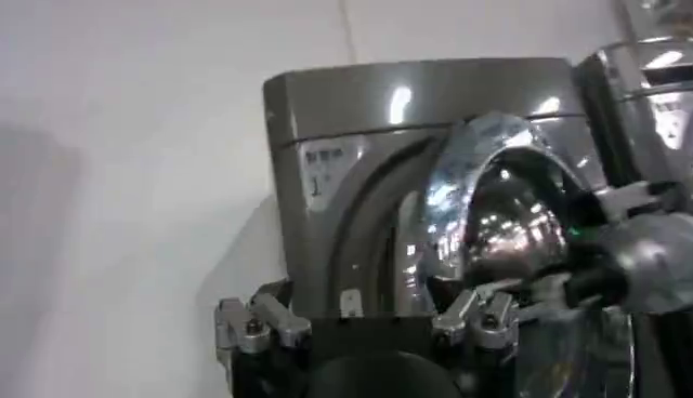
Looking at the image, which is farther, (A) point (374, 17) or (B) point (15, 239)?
(A) point (374, 17)

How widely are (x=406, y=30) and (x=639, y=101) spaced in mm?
1483

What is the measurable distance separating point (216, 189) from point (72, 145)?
0.66 m

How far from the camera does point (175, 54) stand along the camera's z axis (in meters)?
1.76

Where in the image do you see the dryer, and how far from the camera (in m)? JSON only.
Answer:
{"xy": [357, 109], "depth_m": 0.676}

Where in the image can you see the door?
(509,204)

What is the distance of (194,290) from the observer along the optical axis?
1477 millimetres

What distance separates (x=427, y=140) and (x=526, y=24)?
2.07 meters

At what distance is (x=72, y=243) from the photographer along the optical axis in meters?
1.46

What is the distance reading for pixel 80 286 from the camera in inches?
55.82

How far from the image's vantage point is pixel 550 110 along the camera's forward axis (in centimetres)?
74.3

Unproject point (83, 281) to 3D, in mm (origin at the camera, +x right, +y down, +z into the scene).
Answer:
(-1059, 314, 1424)

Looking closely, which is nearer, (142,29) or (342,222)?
(342,222)

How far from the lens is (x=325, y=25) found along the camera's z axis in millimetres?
1944

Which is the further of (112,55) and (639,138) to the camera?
(112,55)

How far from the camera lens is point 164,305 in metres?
1.44

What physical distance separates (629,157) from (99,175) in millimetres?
1869

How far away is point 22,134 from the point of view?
1535 mm

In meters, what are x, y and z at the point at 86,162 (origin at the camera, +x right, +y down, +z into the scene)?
(-1.148, -0.180, 1.556)
